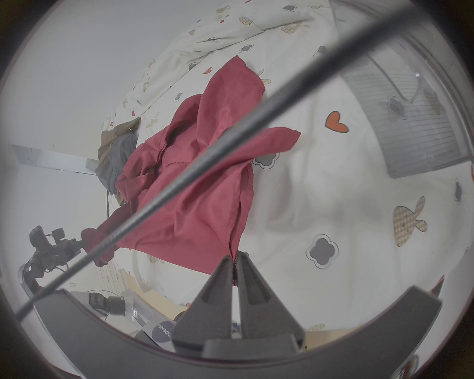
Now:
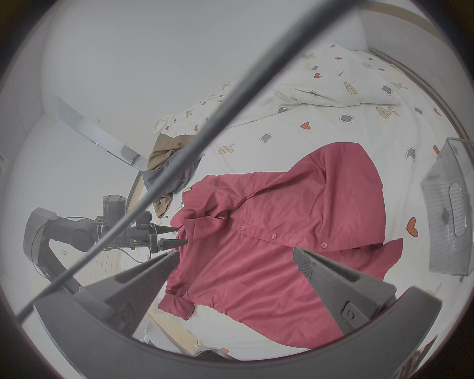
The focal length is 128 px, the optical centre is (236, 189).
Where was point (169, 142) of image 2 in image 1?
[108, 135]
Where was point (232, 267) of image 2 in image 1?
hidden
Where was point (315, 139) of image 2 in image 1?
hidden
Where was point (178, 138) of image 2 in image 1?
[115, 129]
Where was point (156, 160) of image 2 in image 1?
[102, 156]
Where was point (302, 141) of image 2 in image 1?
[204, 85]
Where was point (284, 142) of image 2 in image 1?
[190, 93]
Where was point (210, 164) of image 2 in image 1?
[144, 140]
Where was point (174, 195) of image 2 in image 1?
hidden
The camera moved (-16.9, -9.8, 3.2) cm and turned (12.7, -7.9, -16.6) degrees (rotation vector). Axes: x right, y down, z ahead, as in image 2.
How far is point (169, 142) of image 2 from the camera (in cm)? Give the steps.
Match in image 1: (108, 135)
Lens distortion: too large to triangulate
Depth by eye ≈ 58.6 cm
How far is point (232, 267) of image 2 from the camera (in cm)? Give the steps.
Match in image 1: hidden, so can't triangulate
Depth by eye ≈ 29.0 cm
